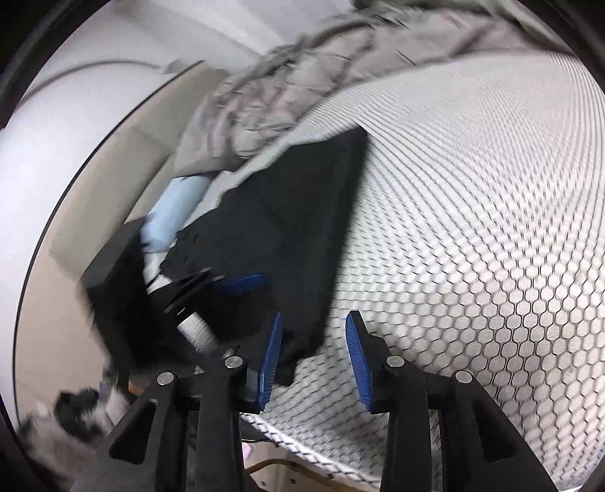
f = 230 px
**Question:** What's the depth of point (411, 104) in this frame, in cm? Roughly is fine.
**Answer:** 28

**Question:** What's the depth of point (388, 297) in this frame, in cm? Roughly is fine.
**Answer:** 16

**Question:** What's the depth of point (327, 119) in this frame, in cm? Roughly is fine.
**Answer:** 46

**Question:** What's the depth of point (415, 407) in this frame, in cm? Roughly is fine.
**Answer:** 5

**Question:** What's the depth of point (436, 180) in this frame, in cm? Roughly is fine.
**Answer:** 18

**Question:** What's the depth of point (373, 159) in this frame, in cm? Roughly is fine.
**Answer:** 26

